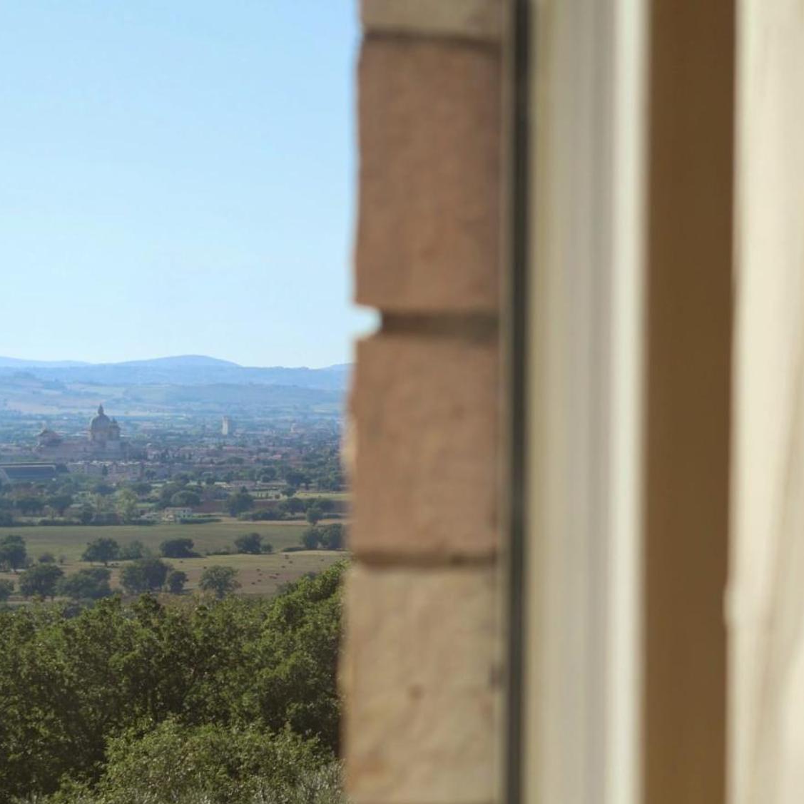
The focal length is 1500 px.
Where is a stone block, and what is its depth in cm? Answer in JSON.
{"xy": [429, 175], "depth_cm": 35.6}
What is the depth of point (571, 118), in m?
0.350
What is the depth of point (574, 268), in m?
0.350
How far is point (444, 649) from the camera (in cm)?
35.8
